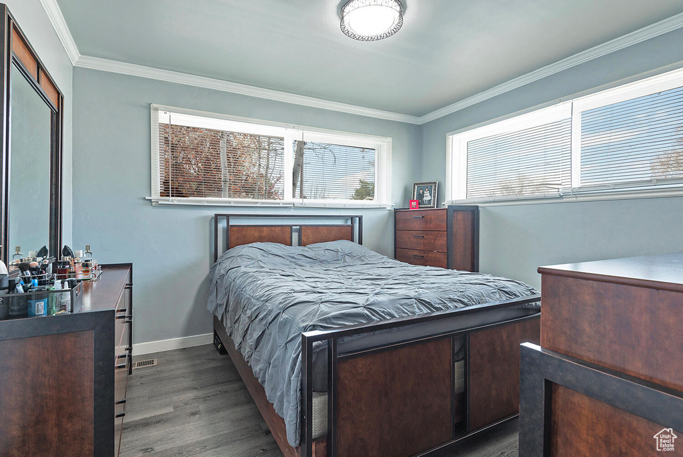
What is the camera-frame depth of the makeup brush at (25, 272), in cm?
132.9
